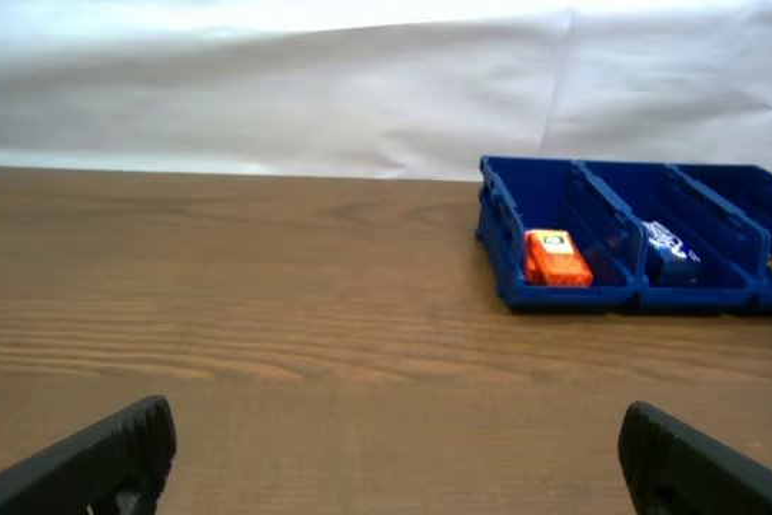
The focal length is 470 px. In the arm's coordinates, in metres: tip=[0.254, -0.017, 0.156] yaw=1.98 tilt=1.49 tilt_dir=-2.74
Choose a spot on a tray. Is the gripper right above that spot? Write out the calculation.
Tray: pixel (656, 292)
Where the gripper would land: below the image
Gap right in the image ≈ 0.208 m
Gap up in the image ≈ 0.250 m
Image right, in the arm's axes = (cos(yaw), sin(yaw)) = (cos(1.98), sin(1.98)) = (-0.398, 0.917)
Image up, in the arm's axes = (-sin(yaw), cos(yaw)) = (-0.917, -0.398)
Move = gap right × image right + gap up × image up = 0.208 × (-0.398, 0.917) + 0.250 × (-0.917, -0.398) = (-0.312, 0.091) m
Target = tip + move = (0.254, -0.017) + (-0.312, 0.091) = (-0.058, 0.074) m
Distance to move = √((-0.312)² + 0.091²) = 0.325 m
Lined up (within 0.02 m)? 0.325 ≥ 0.02, so no
